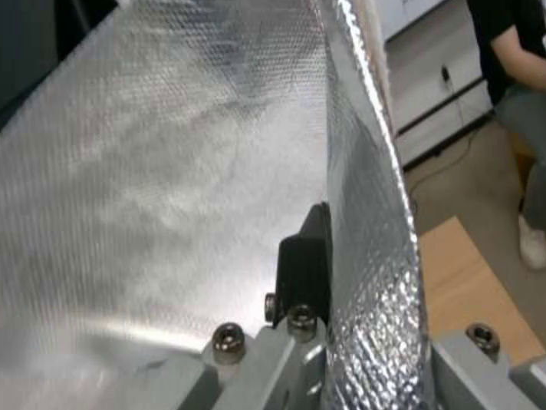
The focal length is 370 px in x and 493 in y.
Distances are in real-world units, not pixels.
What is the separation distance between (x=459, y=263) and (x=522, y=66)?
1037 millimetres

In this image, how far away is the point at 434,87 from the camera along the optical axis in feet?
8.445

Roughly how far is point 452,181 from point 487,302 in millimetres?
2028

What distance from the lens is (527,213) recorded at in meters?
1.446

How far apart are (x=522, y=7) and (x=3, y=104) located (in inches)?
63.42

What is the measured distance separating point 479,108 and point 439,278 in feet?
7.893

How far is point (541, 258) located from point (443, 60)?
56.33 inches

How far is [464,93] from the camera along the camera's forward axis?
2.539 metres

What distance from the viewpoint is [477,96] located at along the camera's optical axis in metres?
2.544

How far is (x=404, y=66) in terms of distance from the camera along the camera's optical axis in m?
2.550

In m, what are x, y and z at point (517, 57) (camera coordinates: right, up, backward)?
(0.897, 0.407, -1.301)

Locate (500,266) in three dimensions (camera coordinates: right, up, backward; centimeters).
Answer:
(100.9, -20.6, -156.9)

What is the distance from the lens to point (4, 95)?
73.0cm

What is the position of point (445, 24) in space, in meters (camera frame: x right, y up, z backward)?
(1.169, 0.918, -2.447)

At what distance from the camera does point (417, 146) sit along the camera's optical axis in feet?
8.835

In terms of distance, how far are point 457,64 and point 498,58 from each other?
49.71 inches

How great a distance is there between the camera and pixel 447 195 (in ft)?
7.308

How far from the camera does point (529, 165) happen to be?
1.549 metres
